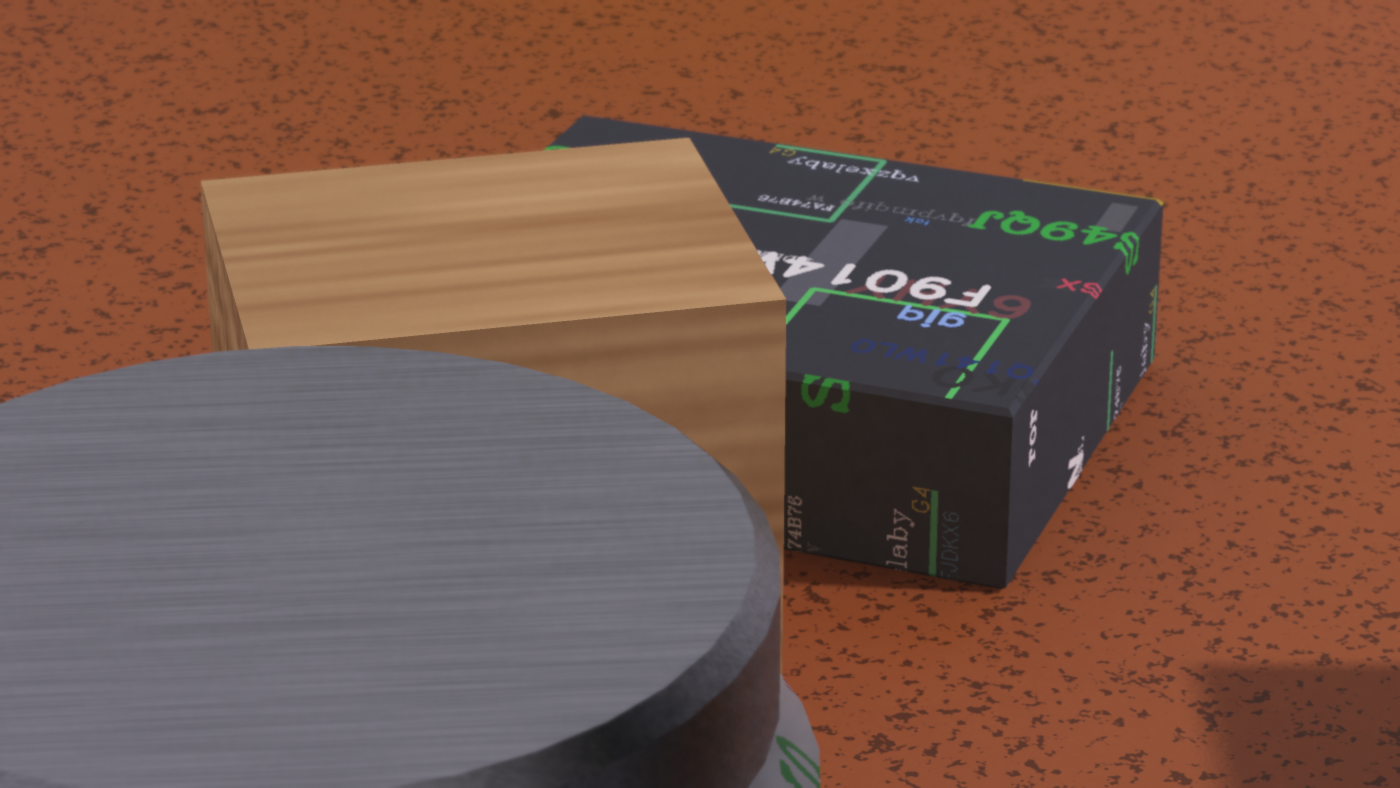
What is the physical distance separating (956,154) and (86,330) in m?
0.146

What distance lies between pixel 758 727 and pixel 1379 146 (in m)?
0.350

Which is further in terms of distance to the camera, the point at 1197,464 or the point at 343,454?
the point at 1197,464

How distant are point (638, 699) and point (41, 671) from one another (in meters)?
0.043

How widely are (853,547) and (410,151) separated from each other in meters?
0.154

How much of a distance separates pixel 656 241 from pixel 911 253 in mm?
88

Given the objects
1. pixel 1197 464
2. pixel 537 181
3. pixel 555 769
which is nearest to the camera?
pixel 555 769

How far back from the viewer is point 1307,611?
18.55 inches

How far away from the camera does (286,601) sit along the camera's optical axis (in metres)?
0.280

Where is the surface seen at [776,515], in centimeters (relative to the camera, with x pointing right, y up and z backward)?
(0.9, -1.4, -42.3)

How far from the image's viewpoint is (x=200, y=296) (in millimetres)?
556

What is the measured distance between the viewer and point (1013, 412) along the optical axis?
18.31 inches

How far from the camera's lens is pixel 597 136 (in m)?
0.545

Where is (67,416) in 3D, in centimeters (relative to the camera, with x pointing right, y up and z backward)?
(-5.2, -0.2, -30.7)

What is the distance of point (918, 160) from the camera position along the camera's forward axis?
60.3 cm

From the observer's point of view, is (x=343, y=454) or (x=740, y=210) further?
(x=740, y=210)

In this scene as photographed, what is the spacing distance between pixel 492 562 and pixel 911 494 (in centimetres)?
19.4

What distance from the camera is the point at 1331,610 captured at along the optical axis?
47.1 centimetres

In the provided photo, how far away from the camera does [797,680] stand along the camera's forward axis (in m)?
0.456

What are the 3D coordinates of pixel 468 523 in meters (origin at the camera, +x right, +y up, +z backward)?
(-0.018, -0.010, -0.291)

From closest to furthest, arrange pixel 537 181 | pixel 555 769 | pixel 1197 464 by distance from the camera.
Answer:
pixel 555 769 < pixel 537 181 < pixel 1197 464

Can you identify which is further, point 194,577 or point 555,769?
point 194,577

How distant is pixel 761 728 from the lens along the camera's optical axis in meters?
0.282
